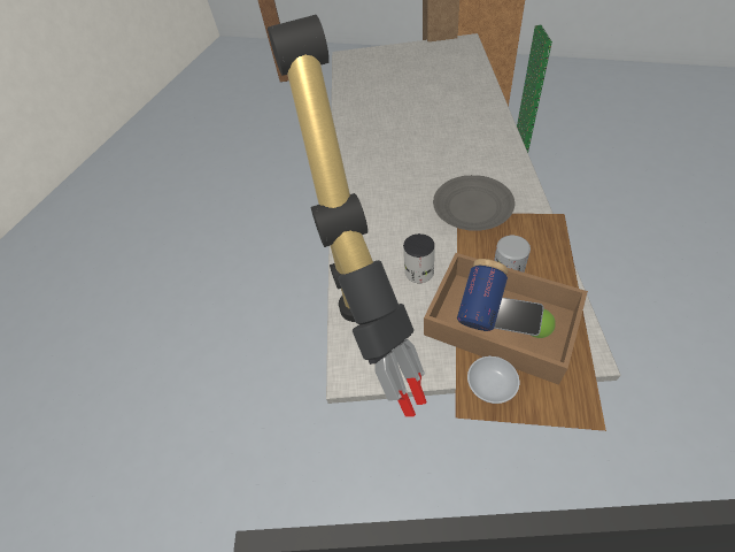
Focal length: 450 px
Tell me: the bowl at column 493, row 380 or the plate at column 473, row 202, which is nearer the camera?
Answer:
the bowl
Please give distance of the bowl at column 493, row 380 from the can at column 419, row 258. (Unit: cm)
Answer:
approx. 31 cm
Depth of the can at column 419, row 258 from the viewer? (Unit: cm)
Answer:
approx. 104 cm
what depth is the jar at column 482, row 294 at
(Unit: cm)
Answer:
approx. 91 cm
